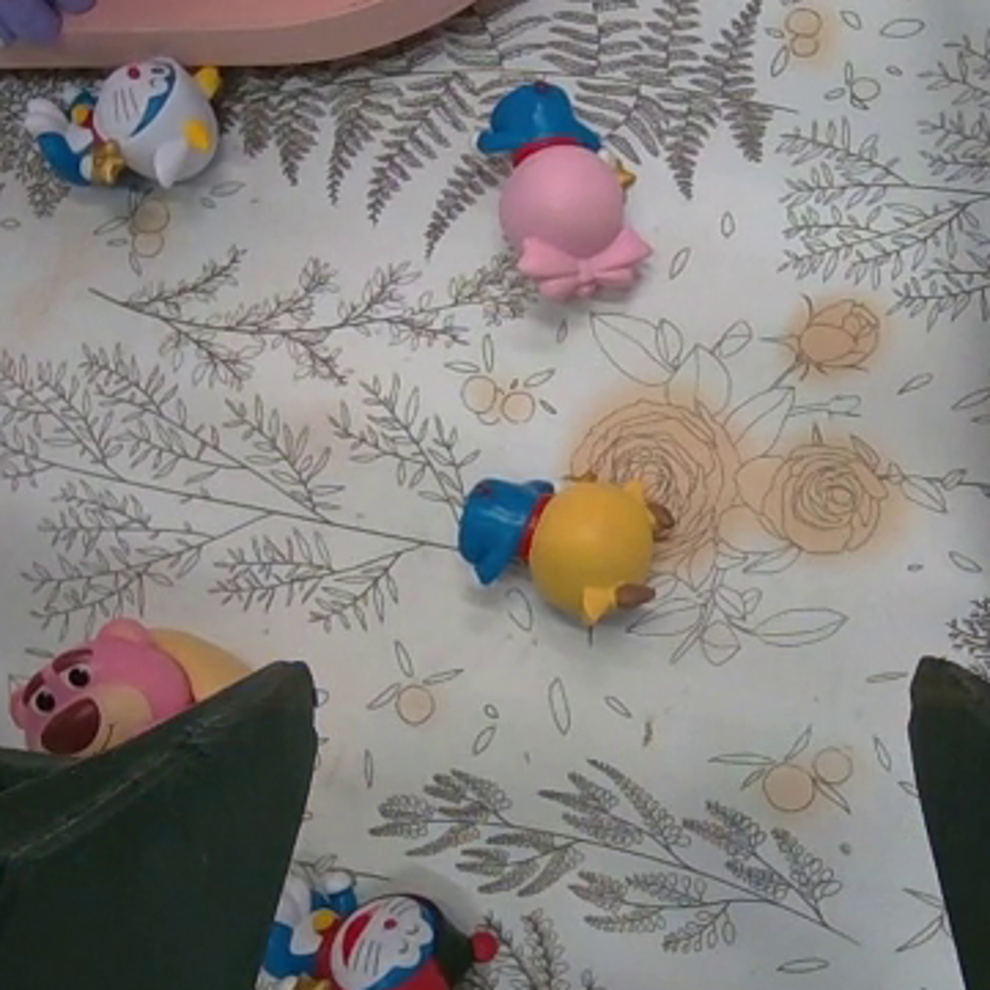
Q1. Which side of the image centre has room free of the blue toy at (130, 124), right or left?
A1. right

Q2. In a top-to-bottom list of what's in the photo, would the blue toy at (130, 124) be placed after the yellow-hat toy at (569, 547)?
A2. no

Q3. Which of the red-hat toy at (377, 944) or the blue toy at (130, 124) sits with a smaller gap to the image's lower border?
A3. the red-hat toy

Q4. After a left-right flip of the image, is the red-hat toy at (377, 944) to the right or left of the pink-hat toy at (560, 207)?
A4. right

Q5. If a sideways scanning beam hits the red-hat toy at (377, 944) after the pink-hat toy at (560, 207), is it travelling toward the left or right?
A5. left

